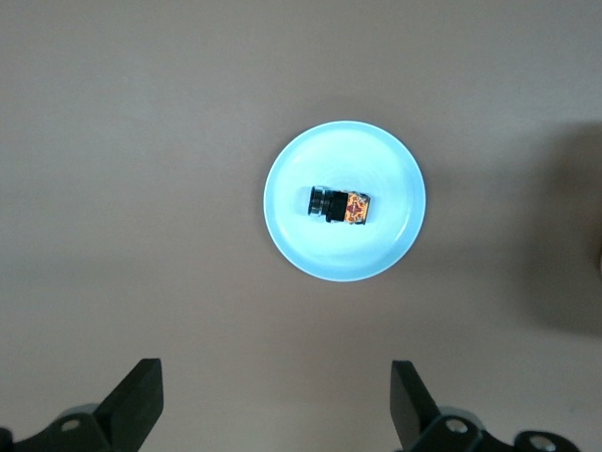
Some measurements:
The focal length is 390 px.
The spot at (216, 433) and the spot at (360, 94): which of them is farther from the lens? The spot at (216, 433).
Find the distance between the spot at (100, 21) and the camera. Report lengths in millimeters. Approximately 444 millimeters.
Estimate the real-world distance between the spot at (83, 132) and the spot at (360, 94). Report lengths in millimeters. Approximately 332 millimeters.
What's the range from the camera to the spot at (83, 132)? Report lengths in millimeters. Approximately 468 millimeters.
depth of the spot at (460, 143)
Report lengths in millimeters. Approximately 451 millimeters.
